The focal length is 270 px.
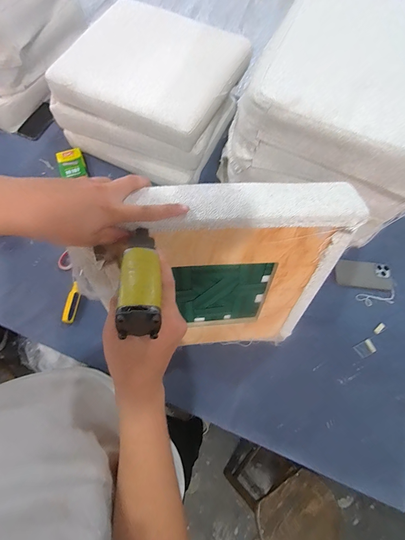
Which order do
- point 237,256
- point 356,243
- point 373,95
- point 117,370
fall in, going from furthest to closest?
1. point 356,243
2. point 373,95
3. point 237,256
4. point 117,370

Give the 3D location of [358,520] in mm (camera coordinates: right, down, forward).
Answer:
(754, 1211, 1298)

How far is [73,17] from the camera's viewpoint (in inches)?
41.82

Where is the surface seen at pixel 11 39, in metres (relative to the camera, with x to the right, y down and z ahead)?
(-0.590, -0.710, 0.830)

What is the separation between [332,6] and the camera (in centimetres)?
57.1

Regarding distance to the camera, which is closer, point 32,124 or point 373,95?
point 373,95

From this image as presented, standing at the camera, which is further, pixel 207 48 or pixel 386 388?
pixel 207 48

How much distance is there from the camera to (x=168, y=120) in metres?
0.683

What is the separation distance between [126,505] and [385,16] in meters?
0.988

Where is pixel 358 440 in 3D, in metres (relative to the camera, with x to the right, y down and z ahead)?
(0.377, 0.412, 0.650)

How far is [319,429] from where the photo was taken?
66.4 centimetres

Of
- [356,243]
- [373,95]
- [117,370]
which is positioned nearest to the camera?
[117,370]

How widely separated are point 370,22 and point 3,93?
110.4 centimetres

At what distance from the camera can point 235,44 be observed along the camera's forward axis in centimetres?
81.1

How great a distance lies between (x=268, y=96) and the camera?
497 millimetres

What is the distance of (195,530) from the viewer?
48.62 inches

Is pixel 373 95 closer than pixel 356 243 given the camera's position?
Yes

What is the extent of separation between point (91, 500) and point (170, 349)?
177mm

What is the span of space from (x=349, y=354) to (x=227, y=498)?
107.3 centimetres

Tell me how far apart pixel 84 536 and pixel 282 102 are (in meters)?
0.665

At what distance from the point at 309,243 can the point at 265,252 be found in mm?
67

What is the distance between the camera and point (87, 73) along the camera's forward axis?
2.314ft

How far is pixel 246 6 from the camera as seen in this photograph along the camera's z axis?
1592 millimetres
